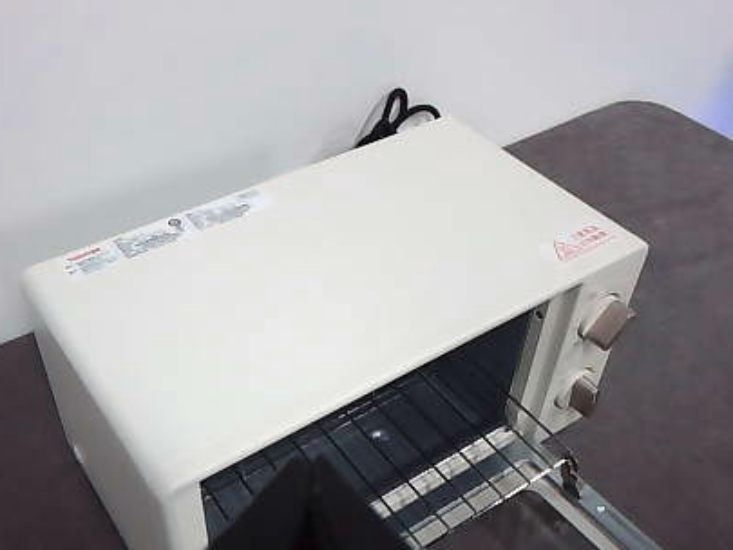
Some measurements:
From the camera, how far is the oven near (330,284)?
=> 20.3 inches
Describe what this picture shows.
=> A cream toaster oven with its door open and a wire rack showing sits on a dark brown surface against a pale wall, with a dark gripper at the bottom edge.
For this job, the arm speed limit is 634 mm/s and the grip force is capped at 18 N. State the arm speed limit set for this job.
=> 634 mm/s
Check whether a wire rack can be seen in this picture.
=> Yes, a wire rack is visible.
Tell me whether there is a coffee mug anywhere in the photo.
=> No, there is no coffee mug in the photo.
